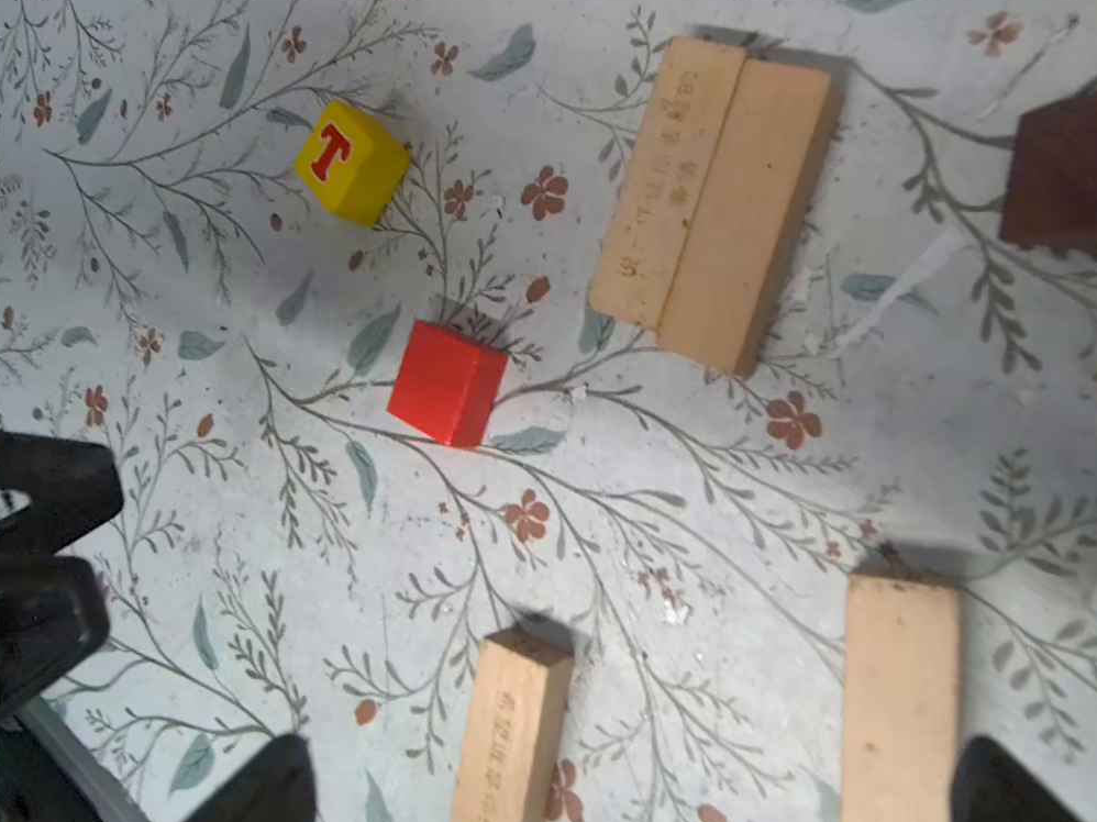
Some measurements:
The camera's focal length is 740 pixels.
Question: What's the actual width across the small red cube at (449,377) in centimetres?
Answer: Just about 3.2cm.

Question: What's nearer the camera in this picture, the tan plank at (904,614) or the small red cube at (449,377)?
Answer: Should be the tan plank.

